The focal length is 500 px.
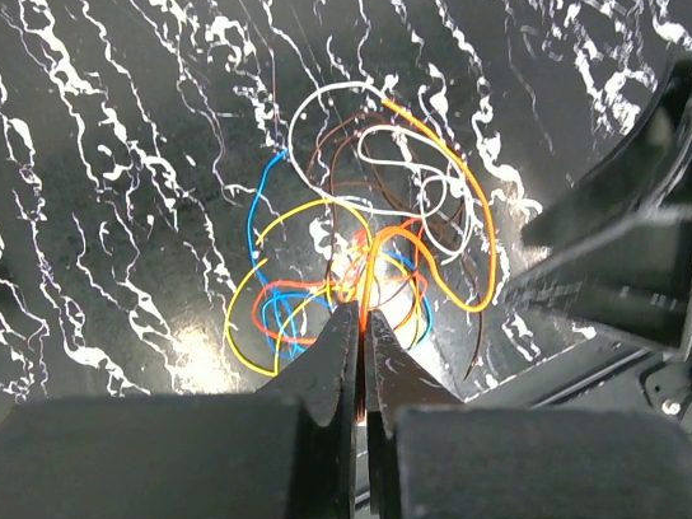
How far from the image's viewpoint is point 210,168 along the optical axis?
423mm

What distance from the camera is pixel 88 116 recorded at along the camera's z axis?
415mm

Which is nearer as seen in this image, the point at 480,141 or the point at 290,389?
the point at 290,389

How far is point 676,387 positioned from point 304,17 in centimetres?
48.2

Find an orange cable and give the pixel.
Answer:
[369,272]

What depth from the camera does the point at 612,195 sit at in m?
0.24

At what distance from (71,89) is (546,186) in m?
0.42

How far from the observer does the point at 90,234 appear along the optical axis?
1.363 feet

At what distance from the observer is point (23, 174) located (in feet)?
1.35

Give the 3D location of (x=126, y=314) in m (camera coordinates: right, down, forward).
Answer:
(-0.180, 0.046, 0.417)

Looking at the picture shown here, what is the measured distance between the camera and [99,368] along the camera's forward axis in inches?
16.37

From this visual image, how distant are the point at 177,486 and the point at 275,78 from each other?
0.43m

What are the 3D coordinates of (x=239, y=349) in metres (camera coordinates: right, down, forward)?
(-0.089, 0.076, 0.425)

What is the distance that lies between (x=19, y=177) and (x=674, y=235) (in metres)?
0.46

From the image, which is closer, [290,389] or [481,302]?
[290,389]

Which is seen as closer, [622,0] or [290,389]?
[290,389]

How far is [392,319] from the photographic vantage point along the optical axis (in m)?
0.43

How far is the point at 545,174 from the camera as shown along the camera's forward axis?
44.7cm
